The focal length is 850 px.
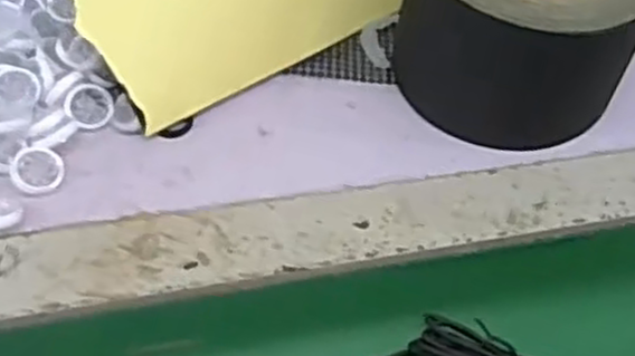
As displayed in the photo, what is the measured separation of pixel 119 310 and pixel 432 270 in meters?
0.165

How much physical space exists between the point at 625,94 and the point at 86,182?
0.356 metres

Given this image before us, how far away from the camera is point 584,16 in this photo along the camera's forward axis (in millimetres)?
462

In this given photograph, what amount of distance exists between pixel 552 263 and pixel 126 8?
28.9cm

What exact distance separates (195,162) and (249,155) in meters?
0.032

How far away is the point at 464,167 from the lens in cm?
52.3

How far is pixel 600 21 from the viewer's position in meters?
0.460

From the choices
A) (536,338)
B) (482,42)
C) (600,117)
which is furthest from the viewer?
(600,117)

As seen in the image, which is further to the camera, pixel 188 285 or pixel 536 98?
pixel 536 98

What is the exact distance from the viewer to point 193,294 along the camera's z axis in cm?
45.7

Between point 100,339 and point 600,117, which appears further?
point 600,117

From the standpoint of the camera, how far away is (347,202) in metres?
0.496

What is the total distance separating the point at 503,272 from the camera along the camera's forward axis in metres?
0.469

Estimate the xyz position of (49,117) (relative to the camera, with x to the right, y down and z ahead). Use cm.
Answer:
(-15.1, -3.5, 50.2)

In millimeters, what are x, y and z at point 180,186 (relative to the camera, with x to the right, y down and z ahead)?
(-77, 5, 497)

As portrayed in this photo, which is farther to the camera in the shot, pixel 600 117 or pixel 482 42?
pixel 600 117

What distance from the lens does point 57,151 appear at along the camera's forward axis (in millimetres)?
498

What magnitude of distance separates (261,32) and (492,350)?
251mm

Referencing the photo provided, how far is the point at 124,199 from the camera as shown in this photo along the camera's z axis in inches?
19.31

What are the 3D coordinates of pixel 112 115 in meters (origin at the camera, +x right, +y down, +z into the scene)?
(-0.121, -0.038, 0.520)

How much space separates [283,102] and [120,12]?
0.111m

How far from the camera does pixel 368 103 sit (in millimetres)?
554

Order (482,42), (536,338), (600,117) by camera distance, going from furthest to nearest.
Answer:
1. (600,117)
2. (482,42)
3. (536,338)
